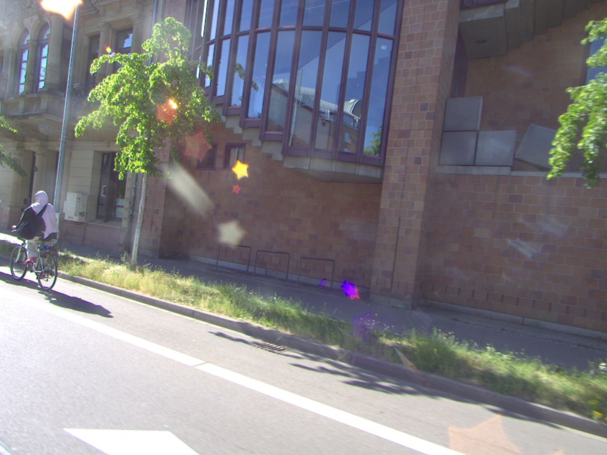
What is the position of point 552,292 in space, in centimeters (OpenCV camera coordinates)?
(532, 135, 907)

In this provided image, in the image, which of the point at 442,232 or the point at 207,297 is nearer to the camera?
the point at 207,297

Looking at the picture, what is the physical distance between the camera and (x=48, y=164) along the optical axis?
1673cm

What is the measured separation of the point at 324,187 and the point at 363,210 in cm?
133

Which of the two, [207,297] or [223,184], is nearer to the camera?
[207,297]

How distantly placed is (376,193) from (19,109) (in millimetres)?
14743

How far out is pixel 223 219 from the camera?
13.5 metres

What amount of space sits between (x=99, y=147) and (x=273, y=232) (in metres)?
7.80

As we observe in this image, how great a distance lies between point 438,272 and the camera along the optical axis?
10.2 metres

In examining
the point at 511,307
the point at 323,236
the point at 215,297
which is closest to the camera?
the point at 215,297

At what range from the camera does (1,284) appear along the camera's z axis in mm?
7398

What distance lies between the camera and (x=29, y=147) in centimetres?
1728

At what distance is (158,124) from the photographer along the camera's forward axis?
29.0 ft

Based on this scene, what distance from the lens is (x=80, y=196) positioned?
1471 cm

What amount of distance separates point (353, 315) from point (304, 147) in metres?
4.23

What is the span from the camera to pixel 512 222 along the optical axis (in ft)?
31.2

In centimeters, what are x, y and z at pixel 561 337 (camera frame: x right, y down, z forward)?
(517, 213, 848)

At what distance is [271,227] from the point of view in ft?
41.1

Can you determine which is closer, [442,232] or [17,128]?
[442,232]

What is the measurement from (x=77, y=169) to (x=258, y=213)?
8.01 m

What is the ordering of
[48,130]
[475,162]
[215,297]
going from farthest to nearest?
[48,130]
[475,162]
[215,297]

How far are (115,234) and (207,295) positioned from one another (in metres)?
7.64

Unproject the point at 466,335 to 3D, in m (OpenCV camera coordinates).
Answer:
(3.01, 1.93, 7.70)
